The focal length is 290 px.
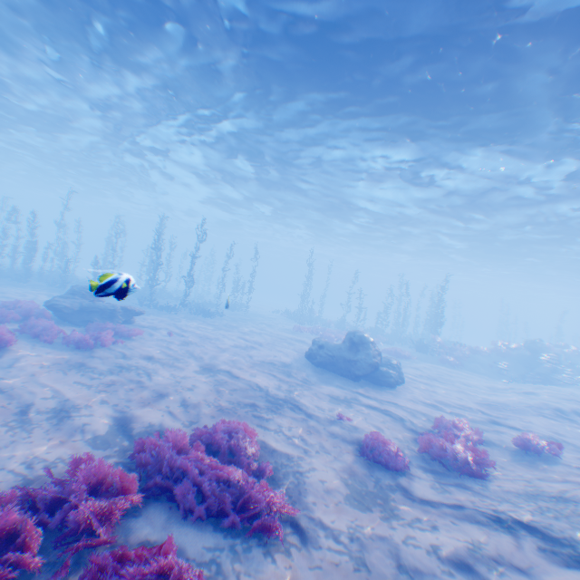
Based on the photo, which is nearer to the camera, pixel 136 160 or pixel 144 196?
pixel 136 160

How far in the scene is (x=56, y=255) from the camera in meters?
26.7

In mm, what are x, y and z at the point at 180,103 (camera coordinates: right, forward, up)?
(-6107, 16219, 10415)

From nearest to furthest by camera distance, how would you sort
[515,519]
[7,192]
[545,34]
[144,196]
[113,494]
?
[113,494] → [515,519] → [545,34] → [144,196] → [7,192]

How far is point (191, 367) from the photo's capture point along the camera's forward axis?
450 inches

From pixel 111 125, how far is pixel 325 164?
1561 cm

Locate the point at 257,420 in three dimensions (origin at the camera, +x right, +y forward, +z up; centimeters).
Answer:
(-91, 822, -369)

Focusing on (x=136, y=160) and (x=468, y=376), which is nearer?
(x=468, y=376)

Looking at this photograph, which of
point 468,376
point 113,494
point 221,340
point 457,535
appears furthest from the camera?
point 468,376

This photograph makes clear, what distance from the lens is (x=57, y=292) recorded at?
22.0 metres

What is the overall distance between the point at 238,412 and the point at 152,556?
493cm

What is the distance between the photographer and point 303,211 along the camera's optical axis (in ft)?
110

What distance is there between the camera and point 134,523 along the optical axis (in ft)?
14.1

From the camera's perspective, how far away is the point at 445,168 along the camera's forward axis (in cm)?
1742

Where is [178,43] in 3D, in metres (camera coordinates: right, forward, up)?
(-4.56, 11.81, 10.06)

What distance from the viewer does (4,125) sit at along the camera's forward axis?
2522 centimetres

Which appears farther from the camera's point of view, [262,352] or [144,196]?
[144,196]

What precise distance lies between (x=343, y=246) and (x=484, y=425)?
41884 millimetres

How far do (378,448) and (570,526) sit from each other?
3.48m

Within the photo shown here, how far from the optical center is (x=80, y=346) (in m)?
11.2

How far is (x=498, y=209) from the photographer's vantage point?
72.0 feet

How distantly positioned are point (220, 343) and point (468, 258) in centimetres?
3875

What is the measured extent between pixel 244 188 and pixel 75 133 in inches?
562
